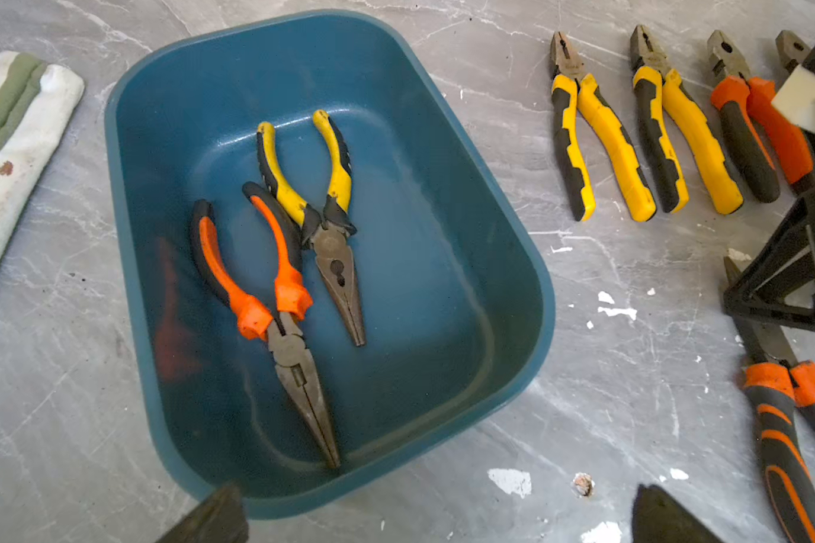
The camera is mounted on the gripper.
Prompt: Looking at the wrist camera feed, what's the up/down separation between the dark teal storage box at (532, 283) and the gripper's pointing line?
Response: 0.6 cm up

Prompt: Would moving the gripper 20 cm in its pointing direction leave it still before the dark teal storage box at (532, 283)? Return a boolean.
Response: false

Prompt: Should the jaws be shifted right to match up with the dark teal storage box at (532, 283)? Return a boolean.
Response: true

